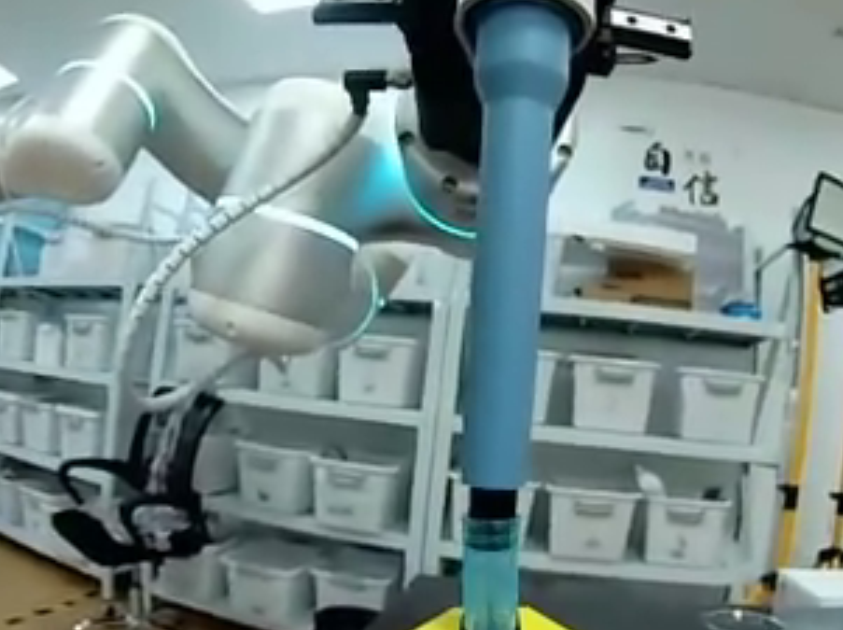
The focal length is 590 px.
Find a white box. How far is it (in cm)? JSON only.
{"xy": [614, 387], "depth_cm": 186.9}
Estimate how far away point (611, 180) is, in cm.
242.5
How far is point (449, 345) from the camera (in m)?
1.934
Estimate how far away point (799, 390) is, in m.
1.690
